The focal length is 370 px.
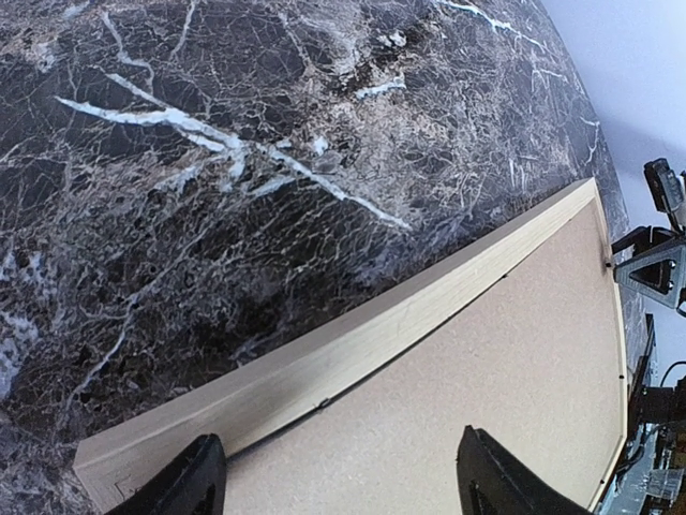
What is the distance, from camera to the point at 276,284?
0.471 ft

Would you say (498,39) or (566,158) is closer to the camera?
(498,39)

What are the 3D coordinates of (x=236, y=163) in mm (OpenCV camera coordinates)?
(-39, -38, 140)

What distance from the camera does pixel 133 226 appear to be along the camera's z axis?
116mm

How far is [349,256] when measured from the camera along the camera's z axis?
0.164 metres

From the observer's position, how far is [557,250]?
23.9 cm

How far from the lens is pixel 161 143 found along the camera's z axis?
0.408ft

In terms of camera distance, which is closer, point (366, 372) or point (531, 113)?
point (366, 372)

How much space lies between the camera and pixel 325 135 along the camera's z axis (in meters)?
0.165

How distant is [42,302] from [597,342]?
15.57 inches

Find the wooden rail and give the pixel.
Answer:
[354,343]

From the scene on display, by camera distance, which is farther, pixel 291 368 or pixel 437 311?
pixel 437 311

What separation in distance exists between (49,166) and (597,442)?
465 millimetres

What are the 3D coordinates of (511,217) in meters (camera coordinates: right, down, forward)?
(0.129, -0.030, 0.244)

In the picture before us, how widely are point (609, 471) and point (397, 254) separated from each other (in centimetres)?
40.4

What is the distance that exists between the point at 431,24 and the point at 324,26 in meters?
0.106

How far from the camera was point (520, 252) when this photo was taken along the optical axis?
19.6 cm

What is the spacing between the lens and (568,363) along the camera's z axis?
9.30 inches
